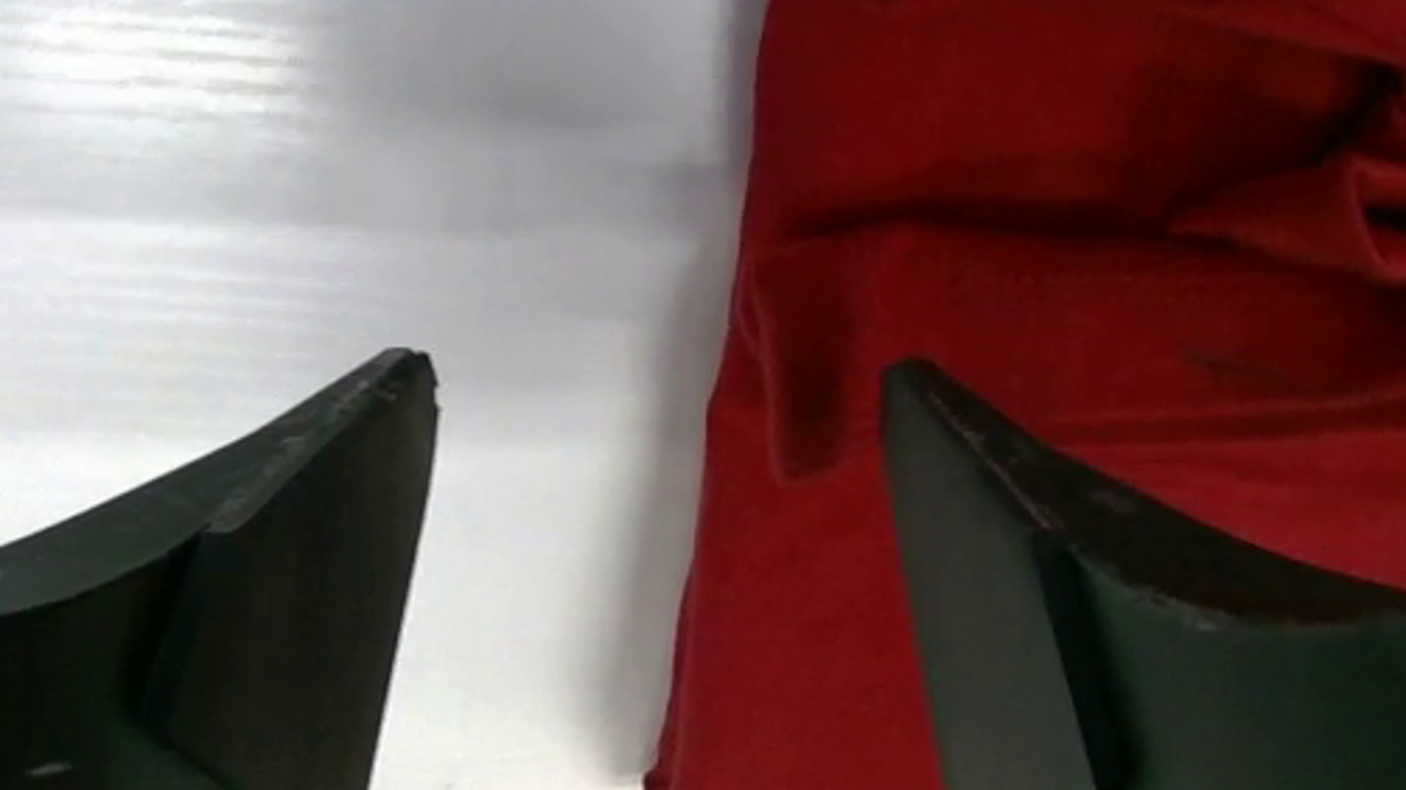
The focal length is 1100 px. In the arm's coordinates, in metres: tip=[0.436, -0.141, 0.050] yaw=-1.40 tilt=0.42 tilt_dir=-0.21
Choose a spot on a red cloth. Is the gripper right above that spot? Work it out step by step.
Red cloth: pixel (1177, 60)
Spot straight below the gripper: (634, 262)
Offset right in the image: about 0.082 m
Offset up in the image: about 0.032 m
Image right, in the arm's axes = (cos(yaw), sin(yaw)) = (cos(-1.40), sin(-1.40)) = (0.170, -0.985)
Image up, in the arm's axes = (-sin(yaw), cos(yaw)) = (0.985, 0.170)
Move = offset right * image right + offset up * image up = 0.082 * (0.170, -0.985) + 0.032 * (0.985, 0.170) = (0.045, -0.075) m
Target = tip + move = (0.436, -0.141) + (0.045, -0.075) = (0.481, -0.216) m
Distance to move = sqrt(0.045^2 + (-0.075)^2) = 0.087 m
Lined up (within 0.02 m)? 0.087 >= 0.02, so no
